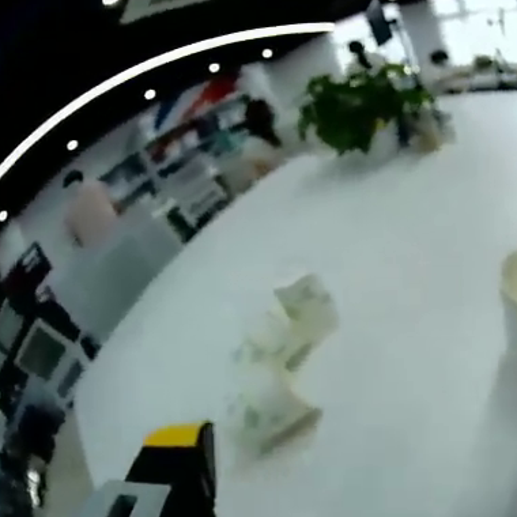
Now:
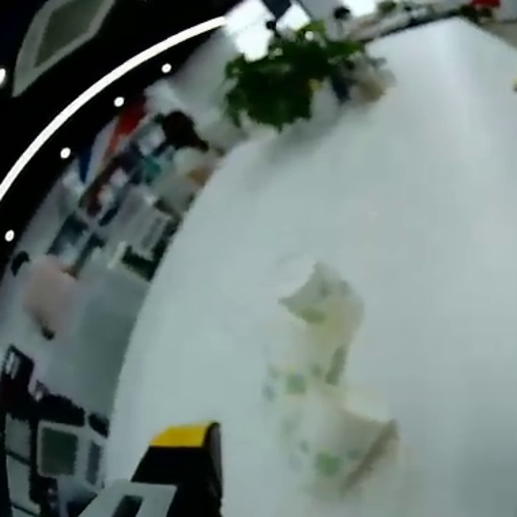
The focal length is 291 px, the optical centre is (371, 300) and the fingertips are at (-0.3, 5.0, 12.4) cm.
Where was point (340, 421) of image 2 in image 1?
[280, 394]
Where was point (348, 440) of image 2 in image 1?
[276, 404]
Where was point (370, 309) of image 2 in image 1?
[342, 324]
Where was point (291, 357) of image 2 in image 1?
[265, 336]
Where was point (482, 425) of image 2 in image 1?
[386, 439]
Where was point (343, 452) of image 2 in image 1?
[269, 412]
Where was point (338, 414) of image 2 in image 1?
[280, 389]
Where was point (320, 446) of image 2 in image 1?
[254, 402]
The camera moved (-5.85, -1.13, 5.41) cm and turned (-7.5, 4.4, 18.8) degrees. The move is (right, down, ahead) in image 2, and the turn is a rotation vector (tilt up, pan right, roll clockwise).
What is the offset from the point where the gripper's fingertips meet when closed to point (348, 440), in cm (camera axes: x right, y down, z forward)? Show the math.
Same point in image 1: (276, 404)
Lens distortion: too large to triangulate
Depth by eye ≈ 19.2 cm
Right of the camera ≈ -1.6 cm
Down from the camera ≈ 10.1 cm
From the fingertips = (right, down, depth) − fingertips = (-1.6, 10.1, 19.2) − (-0.3, 5.0, 12.4) = (-1.3, 5.1, 6.8) cm
Would closing now pinch that exact spot? no
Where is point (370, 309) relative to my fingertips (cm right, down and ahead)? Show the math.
Same point in image 1: (342, 324)
Lens distortion: small
Without the rotation = (342, 324) rotated by (7.5, -4.4, -18.8) degrees = (323, 298)
Shift in x = 323 − 370 = -47 px
Pixels from centre = 323 − 371 = -48 px
Depth = (focal length × move right − pixels from centre × move ahead) / shift = (291 × (-5.85) − (-48) × 5.41) / (-47) = (-1702.35 − (-259.68)) / (-47) = -1442.67 / (-47) = 30.7 cm
Right of the camera = (x − centre x) × depth / focal length = (370 − 371) × 30.7 / 291 = -0.1 cm
Down from the camera = (y − centre y) × depth / focal length = (309 − 300) × 30.7 / 291 = 0.9 cm
From the fingertips = (right, down, depth) − fingertips = (-0.1, 0.9, 30.7) − (-0.3, 5.0, 12.4) = (0.2, -4.1, 18.3) cm
Would closing now pinch that exact spot? no
